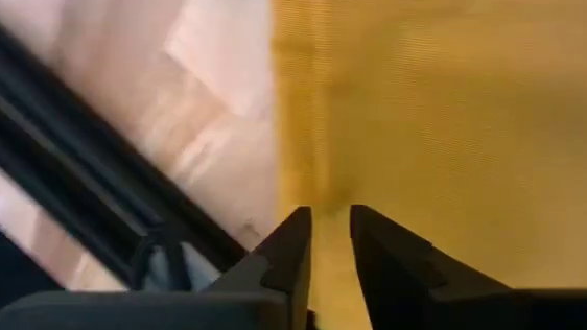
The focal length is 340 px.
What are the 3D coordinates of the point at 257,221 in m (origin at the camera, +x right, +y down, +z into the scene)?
(-0.017, 0.027, 0.162)

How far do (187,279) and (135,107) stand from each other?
0.289 feet

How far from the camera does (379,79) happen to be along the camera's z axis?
0.115 meters

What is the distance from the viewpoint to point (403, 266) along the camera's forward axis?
2.55 inches

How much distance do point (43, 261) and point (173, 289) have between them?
177mm

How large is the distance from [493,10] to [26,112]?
0.208 metres

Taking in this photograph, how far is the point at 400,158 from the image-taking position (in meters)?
0.122

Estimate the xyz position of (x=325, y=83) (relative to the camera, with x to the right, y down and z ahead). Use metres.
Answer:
(0.012, -0.030, 0.123)

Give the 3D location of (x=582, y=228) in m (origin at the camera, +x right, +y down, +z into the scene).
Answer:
(0.093, 0.020, 0.106)

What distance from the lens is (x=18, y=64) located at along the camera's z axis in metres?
0.171

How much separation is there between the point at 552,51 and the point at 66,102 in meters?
0.203

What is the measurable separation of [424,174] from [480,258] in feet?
0.125

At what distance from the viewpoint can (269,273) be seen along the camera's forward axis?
6.3 cm

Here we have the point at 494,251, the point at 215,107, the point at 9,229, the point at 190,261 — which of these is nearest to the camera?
the point at 494,251

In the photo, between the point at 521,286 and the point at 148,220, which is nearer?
the point at 521,286

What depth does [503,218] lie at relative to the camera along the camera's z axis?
0.115m

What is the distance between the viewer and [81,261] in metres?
0.247

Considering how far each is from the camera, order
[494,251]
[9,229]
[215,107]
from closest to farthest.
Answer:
1. [494,251]
2. [215,107]
3. [9,229]

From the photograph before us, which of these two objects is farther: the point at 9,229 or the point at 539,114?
the point at 9,229

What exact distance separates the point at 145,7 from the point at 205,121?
0.052 m

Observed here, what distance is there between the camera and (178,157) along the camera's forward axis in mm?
166

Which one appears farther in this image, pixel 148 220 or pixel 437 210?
pixel 148 220

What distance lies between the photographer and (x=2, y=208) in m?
0.264
